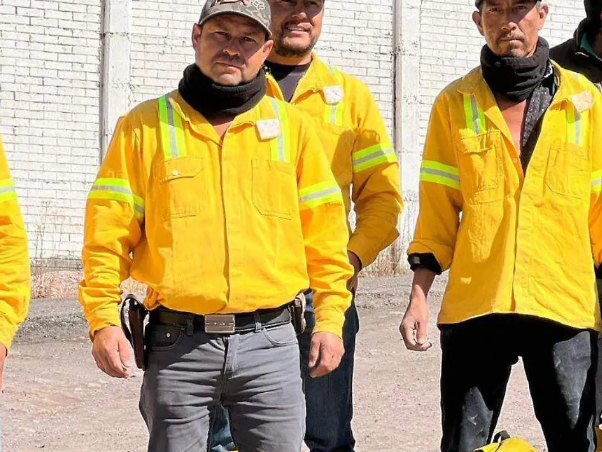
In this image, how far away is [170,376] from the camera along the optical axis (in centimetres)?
445

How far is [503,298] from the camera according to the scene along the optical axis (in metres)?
4.71

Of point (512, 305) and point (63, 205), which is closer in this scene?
point (512, 305)

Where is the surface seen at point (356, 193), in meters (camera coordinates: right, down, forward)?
(0.23, -0.14, 5.50)

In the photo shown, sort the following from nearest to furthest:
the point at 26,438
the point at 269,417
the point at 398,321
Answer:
1. the point at 269,417
2. the point at 26,438
3. the point at 398,321

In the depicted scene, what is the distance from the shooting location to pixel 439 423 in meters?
8.57

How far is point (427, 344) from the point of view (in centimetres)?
491

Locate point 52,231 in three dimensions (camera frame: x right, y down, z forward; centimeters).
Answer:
(-248, 6, 1348)

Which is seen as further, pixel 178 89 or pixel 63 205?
pixel 63 205

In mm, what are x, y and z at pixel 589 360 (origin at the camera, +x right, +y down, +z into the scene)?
(1048, 488, 4793)

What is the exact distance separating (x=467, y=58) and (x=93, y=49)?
4.13m

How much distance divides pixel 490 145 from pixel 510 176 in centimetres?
14

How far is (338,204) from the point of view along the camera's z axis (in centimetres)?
472

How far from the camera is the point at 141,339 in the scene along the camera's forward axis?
4.55m

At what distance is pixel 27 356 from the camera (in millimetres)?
10813

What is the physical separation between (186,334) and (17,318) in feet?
2.18

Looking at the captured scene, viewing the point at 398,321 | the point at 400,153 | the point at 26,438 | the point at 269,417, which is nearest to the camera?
the point at 269,417

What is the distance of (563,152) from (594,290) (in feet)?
1.70

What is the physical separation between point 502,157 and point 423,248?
1.50 ft

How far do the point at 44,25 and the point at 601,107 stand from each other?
929cm

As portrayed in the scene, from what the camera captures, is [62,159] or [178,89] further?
[62,159]

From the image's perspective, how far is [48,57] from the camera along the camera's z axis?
13356mm

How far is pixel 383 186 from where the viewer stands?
5396 millimetres
